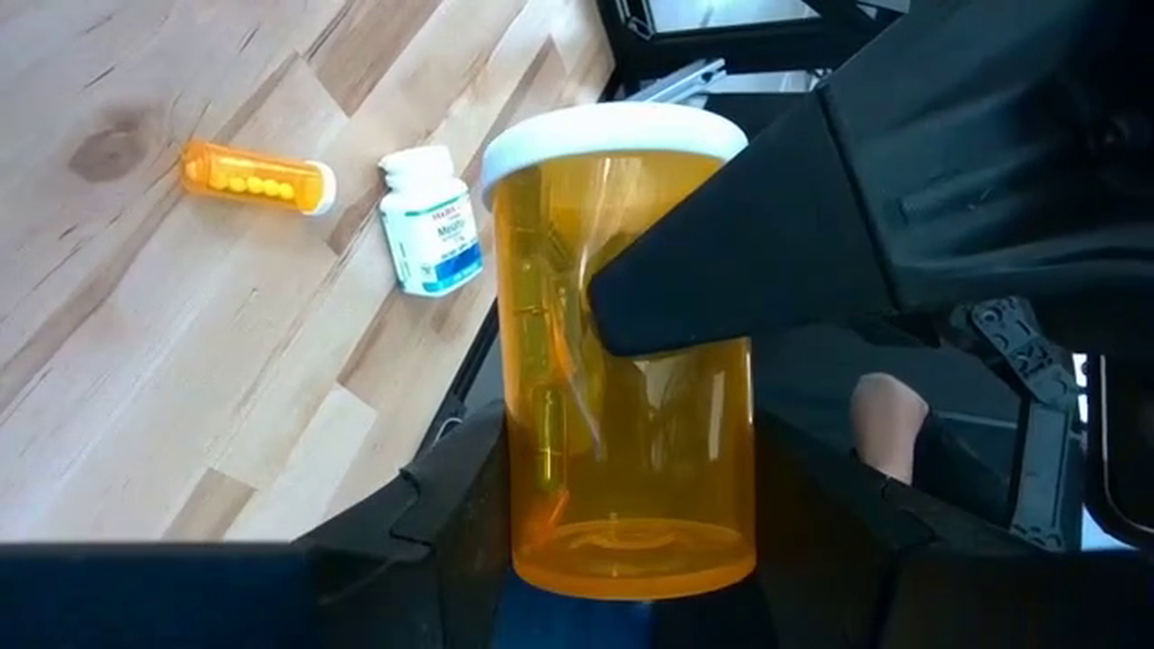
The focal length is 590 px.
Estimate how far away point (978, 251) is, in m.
0.070
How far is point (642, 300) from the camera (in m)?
0.085
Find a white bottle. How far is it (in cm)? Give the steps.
Location: (426, 208)
Edge pixels: (412, 148), (443, 294)
Size in pixels = √((443 − 412)² + (294 − 148)²) = 149 px
True size ≈ 8.8 cm
Depth = focal length × true size ÷ size in pixels = 590 × 8.8 ÷ 149 = 34.8 cm
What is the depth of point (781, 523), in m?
0.083
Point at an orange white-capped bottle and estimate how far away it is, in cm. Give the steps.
Location: (226, 172)
Edge pixels: (254, 203), (263, 153)
Size in pixels = √((263 − 254)² + (203 − 153)²) = 51 px
True size ≈ 2.3 cm
Depth = focal length × true size ÷ size in pixels = 590 × 2.3 ÷ 51 = 26.6 cm
